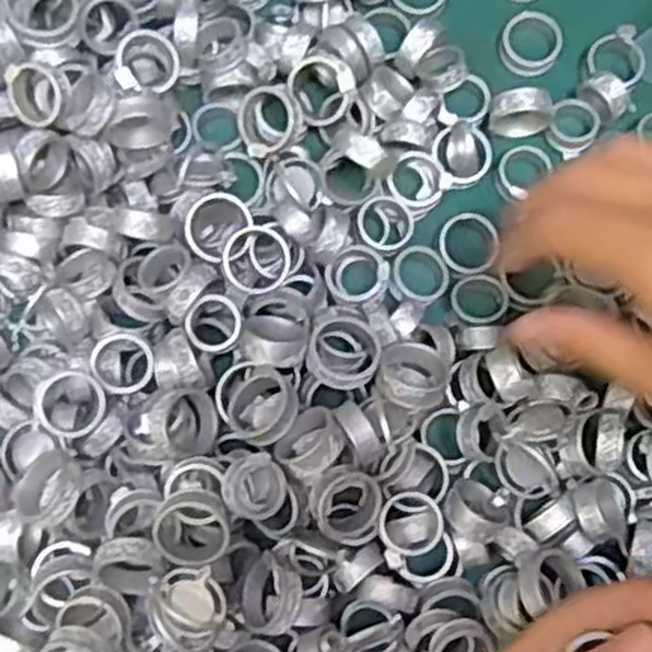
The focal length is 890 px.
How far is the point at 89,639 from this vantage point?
30.8 centimetres

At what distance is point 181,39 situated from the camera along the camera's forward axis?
365mm

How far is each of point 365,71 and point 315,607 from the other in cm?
22.0

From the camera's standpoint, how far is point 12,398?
0.35 m

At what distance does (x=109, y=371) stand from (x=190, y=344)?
1.38 inches

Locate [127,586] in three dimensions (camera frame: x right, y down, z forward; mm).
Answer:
(-74, 97, 321)

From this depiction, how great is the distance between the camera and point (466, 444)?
34.3 centimetres

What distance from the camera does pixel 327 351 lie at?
34.8 cm

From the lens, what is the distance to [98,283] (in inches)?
13.66

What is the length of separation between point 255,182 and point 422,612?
7.49 inches

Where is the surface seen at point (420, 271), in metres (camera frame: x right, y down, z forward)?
(0.040, -0.022, 0.381)

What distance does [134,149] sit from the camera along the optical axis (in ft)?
1.21

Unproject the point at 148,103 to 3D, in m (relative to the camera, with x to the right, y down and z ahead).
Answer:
(-0.070, -0.087, 0.354)

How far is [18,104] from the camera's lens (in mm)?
349

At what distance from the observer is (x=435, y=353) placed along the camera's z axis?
34.1cm
